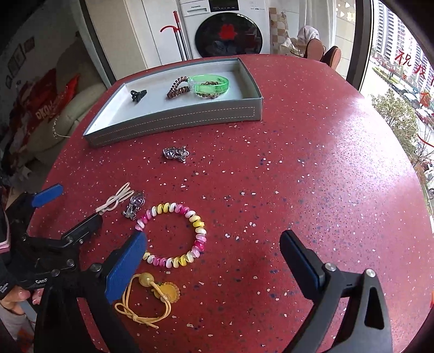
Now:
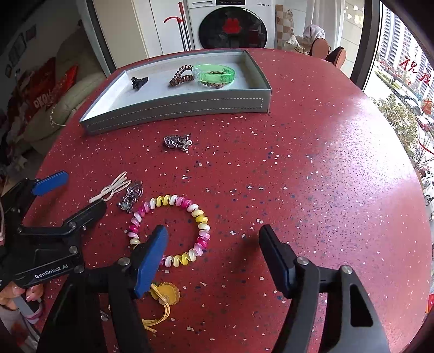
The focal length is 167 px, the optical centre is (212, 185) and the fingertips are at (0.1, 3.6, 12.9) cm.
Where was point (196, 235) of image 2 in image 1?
[193, 238]
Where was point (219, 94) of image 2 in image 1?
[213, 106]
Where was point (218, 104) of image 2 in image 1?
[212, 115]
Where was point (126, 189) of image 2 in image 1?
[130, 199]
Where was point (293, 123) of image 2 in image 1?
[285, 129]
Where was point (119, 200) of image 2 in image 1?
[123, 209]
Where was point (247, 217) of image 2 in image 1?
[241, 221]
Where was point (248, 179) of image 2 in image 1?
[241, 186]
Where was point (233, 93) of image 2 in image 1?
[226, 104]
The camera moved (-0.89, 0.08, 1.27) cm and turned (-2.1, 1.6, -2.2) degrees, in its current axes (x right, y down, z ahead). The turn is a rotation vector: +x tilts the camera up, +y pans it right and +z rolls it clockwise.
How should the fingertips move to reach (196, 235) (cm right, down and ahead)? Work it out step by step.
In image 1: (193, 238)
Lens distortion: small
With the camera's turn undone = (193, 238) rotated by (2.1, -1.6, 2.2) degrees = (187, 231)
Shift in x = 187 − 196 = -9 px, too small to triangulate
Depth by eye ≈ 13.3 cm
Right of the camera = (x − centre x) × depth ÷ focal length = (196 − 212) × 13.3 ÷ 167 = -1.3 cm
Down from the camera = (y − centre y) × depth ÷ focal length = (235 − 185) × 13.3 ÷ 167 = 4.0 cm
From the fingertips = (right, down, depth) − fingertips = (-1.3, 4.0, 13.3) − (0.1, 3.6, 12.9) = (-1.4, 0.4, 0.4) cm
If I closed now, would that point be between the fingertips? yes
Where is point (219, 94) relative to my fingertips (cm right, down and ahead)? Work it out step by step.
In image 1: (213, 106)
Lens distortion: too large to triangulate
Depth by eye ≈ 17.8 cm
Right of the camera ≈ 0.8 cm
Down from the camera ≈ -10.8 cm
From the fingertips = (right, down, depth) − fingertips = (0.8, -10.8, 17.8) − (0.1, 3.6, 12.9) = (0.7, -14.4, 4.9) cm
If I closed now, would that point be between the fingertips? no
